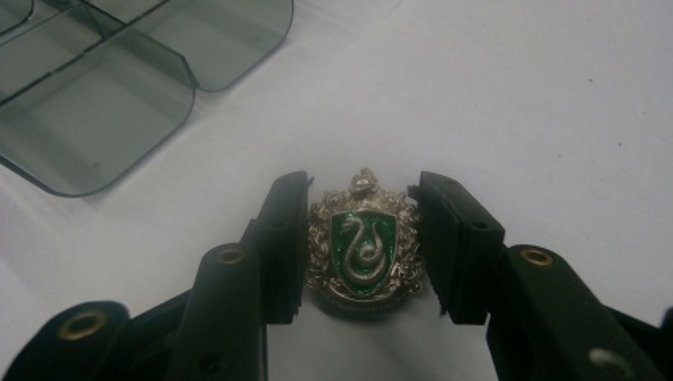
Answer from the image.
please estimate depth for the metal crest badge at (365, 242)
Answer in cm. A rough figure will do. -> 9 cm.
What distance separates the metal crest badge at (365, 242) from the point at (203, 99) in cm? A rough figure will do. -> 10 cm.
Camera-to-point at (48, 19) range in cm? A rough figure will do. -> 17 cm.
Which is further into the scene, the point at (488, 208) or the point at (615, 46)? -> The point at (615, 46).
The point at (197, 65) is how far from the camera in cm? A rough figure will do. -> 16 cm.
